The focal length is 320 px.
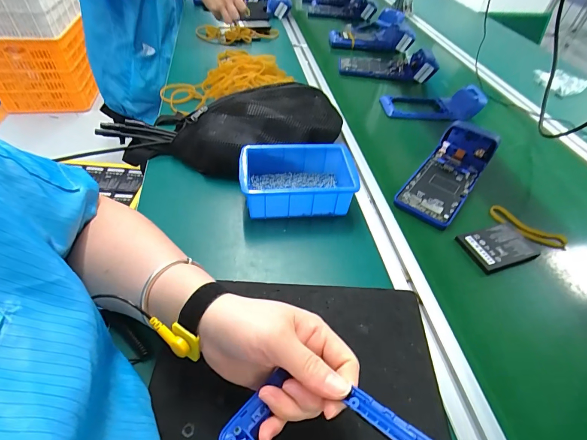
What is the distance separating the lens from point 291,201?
1.304ft

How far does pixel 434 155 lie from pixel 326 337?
1.352 feet

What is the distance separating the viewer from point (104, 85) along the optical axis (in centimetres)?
86.2

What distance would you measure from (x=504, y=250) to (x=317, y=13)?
1.02 metres

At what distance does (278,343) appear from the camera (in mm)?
215

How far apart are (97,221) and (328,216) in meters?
0.27

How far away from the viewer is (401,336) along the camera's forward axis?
0.32 m

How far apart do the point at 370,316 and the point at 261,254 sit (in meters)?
0.14

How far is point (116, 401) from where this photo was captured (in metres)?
0.23

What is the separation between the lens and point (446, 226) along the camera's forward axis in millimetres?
443

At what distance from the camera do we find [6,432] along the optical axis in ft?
0.43

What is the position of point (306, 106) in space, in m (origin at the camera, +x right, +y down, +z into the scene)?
(0.020, -0.181, 0.519)

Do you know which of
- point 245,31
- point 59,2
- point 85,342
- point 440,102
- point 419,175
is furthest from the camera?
point 59,2

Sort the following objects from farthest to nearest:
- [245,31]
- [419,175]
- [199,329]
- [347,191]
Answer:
[245,31]
[419,175]
[347,191]
[199,329]

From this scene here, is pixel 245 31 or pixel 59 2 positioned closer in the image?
pixel 245 31

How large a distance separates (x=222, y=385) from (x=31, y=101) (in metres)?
1.91

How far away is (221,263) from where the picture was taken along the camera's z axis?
373mm

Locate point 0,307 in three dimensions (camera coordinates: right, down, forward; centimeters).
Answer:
(-14.6, 4.4, 16.1)

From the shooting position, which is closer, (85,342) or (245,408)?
(85,342)

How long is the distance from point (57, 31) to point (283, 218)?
5.284 ft

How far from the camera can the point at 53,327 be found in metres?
0.17

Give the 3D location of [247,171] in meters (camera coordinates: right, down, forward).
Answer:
(-0.066, -0.069, 0.461)

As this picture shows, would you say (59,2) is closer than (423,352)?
No
